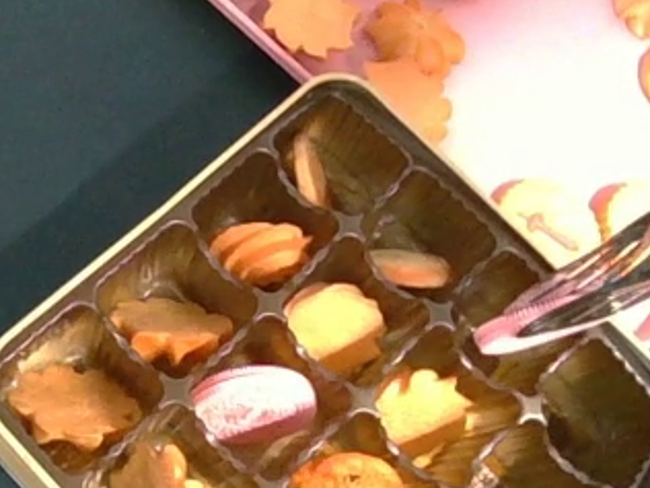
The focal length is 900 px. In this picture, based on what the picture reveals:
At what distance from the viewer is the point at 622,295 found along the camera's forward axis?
0.832 feet

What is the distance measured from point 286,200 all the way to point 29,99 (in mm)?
116

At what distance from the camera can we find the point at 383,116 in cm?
33.7

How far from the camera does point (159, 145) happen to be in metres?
0.358

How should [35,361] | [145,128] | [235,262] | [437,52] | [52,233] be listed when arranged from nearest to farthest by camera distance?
[35,361] < [235,262] < [52,233] < [145,128] < [437,52]

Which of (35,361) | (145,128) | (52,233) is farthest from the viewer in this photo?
(145,128)

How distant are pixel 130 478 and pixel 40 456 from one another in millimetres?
34

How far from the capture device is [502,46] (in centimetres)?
42.8

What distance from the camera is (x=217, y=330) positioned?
30.0cm

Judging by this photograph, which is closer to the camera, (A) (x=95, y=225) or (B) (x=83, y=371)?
(B) (x=83, y=371)

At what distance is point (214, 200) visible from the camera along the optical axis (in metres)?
0.307

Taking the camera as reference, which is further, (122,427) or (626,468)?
(626,468)

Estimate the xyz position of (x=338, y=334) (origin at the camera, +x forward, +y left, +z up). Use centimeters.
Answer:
(31.4, -0.3, -3.1)

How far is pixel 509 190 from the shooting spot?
15.58 inches

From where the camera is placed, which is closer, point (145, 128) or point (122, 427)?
point (122, 427)

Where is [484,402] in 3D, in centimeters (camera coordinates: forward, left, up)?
(31.9, -5.2, -5.4)

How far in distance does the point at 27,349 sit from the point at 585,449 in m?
0.200

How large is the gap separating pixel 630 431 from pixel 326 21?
0.651 ft

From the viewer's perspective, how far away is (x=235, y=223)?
319mm

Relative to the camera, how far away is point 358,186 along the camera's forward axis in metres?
0.360

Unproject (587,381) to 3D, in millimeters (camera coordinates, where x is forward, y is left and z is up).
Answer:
(339, -91, -49)

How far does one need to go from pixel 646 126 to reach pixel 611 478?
0.183 metres

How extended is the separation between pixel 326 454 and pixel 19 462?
0.323 feet
